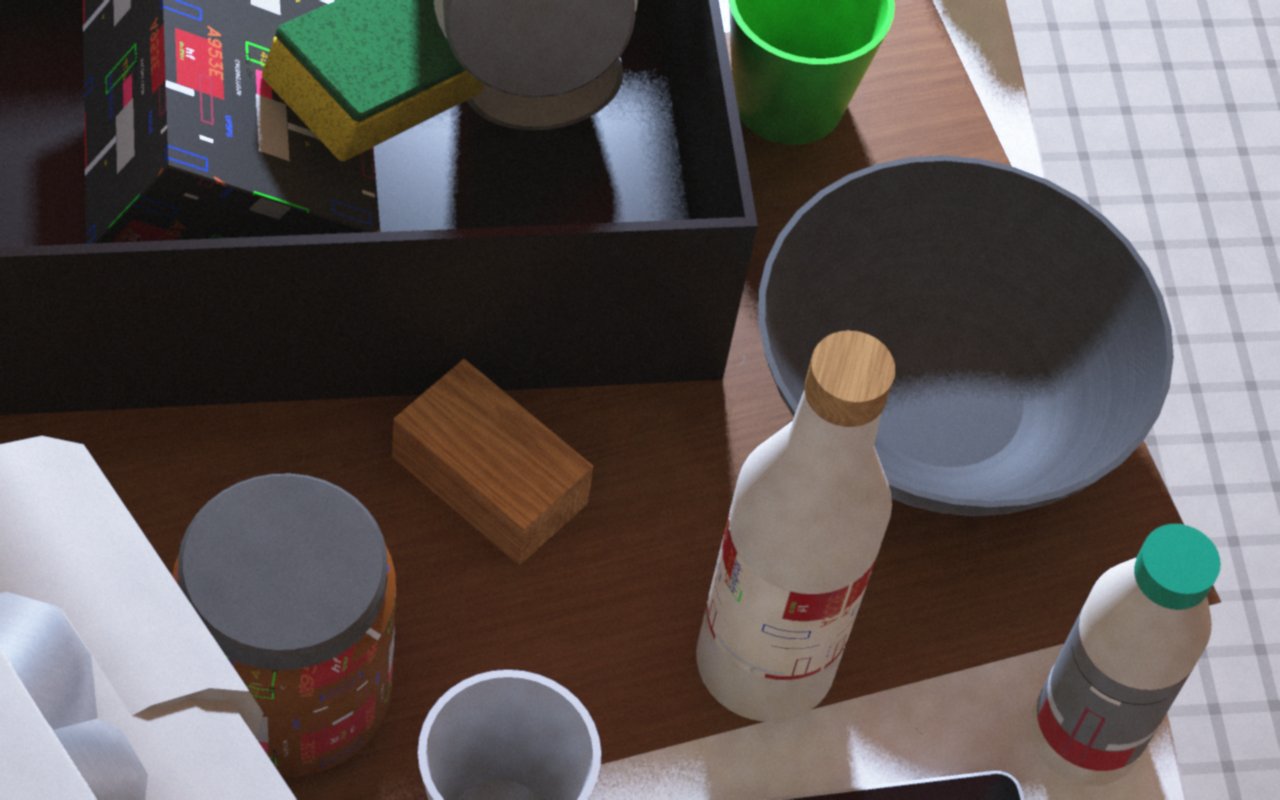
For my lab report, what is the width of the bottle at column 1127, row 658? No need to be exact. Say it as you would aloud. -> five centimetres
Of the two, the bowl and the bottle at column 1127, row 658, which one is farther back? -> the bowl
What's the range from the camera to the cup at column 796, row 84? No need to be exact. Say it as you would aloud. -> one hundred twenty-five centimetres
